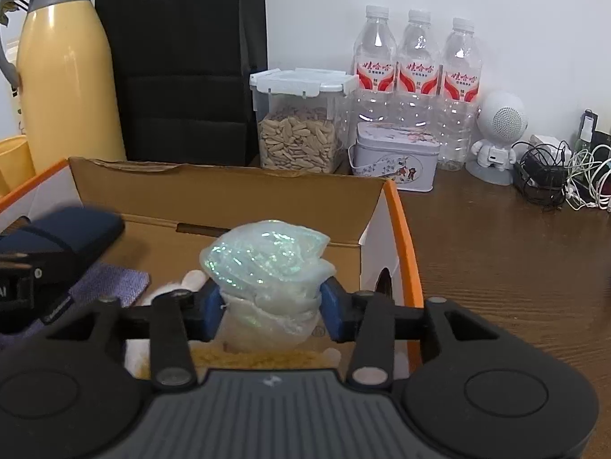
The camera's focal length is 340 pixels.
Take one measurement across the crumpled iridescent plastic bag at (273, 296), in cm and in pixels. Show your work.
Real span ≈ 5.6 cm
Opposite edges: (258, 221), (284, 348)
Span in pixels = √((284 - 258)² + (348 - 221)²) = 130 px
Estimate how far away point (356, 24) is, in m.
0.44
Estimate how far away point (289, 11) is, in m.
0.45
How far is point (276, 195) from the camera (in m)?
0.29
